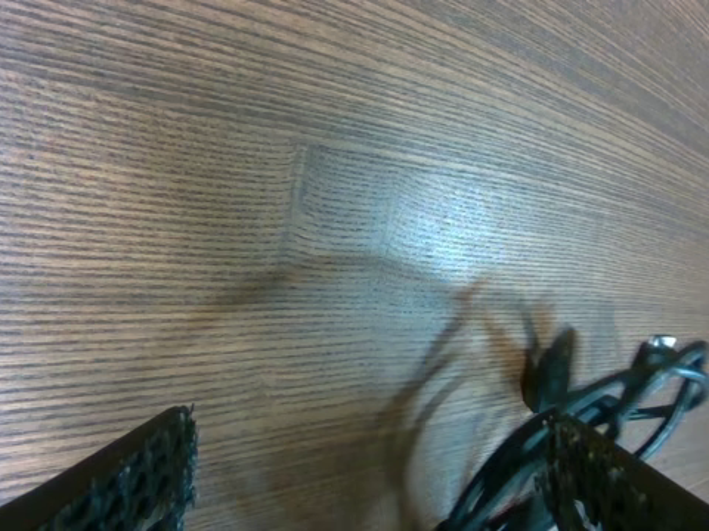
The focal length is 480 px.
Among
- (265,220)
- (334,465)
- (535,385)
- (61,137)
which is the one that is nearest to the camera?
(61,137)

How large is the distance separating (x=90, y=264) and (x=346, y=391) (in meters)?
0.093

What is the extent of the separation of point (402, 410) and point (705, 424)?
1.225 feet

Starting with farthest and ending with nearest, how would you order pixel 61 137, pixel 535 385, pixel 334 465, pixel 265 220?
pixel 535 385
pixel 334 465
pixel 265 220
pixel 61 137

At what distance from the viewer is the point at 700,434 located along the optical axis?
40.7 centimetres

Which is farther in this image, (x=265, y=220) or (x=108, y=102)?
(x=265, y=220)

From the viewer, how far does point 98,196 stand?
117 millimetres

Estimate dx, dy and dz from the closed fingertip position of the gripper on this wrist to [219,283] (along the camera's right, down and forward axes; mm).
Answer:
(-42, -29, 43)

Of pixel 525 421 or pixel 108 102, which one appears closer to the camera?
pixel 108 102

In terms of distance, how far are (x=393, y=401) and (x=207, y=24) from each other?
0.142 meters

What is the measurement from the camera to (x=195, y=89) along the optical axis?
0.122 metres

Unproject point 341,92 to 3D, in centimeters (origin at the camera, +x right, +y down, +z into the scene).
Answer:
(-0.4, -5.2, 14.3)

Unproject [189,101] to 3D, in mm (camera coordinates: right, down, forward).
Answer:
(-41, -41, 122)

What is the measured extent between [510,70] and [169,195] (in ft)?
0.428

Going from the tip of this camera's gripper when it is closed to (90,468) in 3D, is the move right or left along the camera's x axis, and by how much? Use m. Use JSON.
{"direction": "left", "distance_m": 0.041}

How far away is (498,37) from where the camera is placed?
0.558 feet

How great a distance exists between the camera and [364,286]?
0.544ft

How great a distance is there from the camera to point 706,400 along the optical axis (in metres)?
0.394

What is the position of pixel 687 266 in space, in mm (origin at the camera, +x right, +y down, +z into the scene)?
(222, 1, 306)

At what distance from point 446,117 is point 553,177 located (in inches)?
2.72

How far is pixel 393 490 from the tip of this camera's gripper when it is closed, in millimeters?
123

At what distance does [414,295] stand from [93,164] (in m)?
0.111

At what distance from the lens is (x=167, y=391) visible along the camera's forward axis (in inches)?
5.44

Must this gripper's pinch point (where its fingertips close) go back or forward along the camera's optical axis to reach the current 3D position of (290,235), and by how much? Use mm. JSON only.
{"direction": "forward", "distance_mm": 51}

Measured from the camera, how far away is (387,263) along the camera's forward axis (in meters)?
0.169

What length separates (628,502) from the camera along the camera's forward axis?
6.6 centimetres

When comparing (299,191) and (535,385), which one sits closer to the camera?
(299,191)
